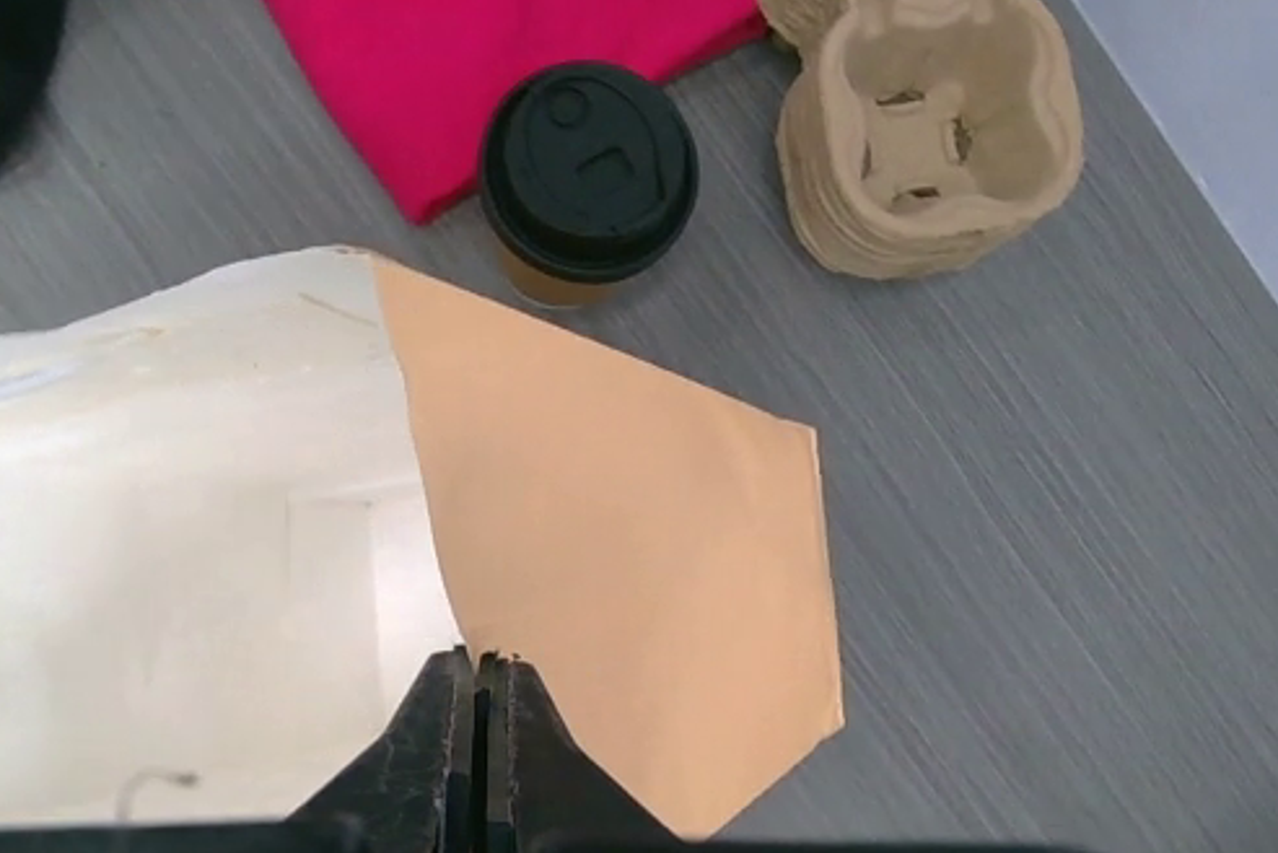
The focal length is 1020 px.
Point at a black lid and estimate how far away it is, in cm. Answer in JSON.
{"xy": [587, 156], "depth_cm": 39.2}
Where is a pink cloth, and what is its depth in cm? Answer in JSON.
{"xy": [413, 32], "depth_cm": 47.0}
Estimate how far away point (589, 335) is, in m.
0.494
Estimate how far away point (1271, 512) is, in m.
0.524
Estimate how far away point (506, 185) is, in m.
0.393
